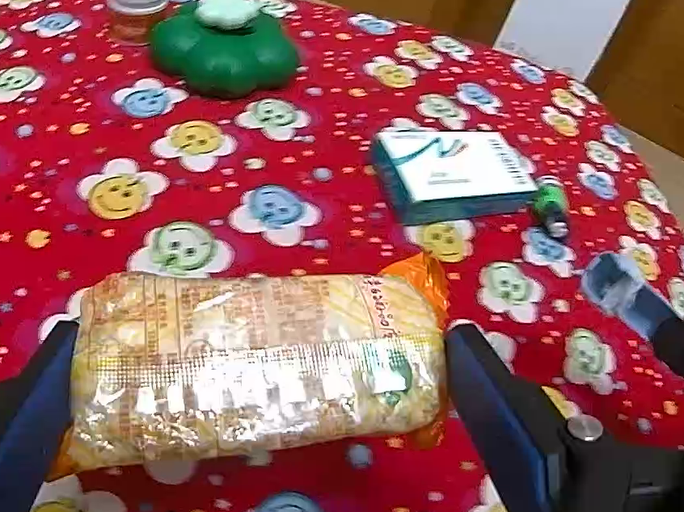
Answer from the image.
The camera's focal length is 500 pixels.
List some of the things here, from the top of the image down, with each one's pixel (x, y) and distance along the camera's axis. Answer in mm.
- green plastic container: [234, 63], 283 mm
- blue and white box: [426, 176], 243 mm
- small green black bottle: [549, 206], 259 mm

